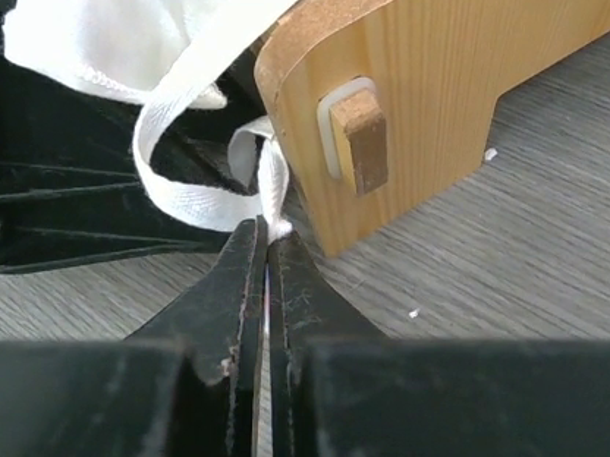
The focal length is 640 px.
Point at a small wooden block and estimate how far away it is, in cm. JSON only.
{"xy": [359, 123], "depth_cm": 13.8}
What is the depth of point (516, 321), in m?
0.19
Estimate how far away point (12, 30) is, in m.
0.12
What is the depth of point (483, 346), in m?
0.04
